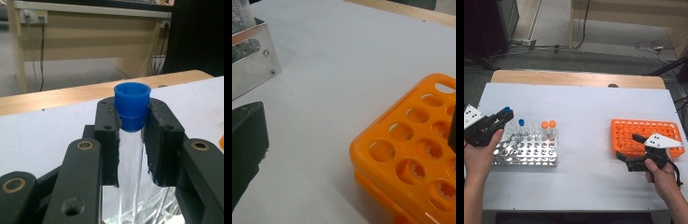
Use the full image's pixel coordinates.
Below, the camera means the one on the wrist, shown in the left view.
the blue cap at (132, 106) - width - 16 millimeters
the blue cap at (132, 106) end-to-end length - 25 millimeters
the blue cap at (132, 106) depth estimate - 95 millimeters
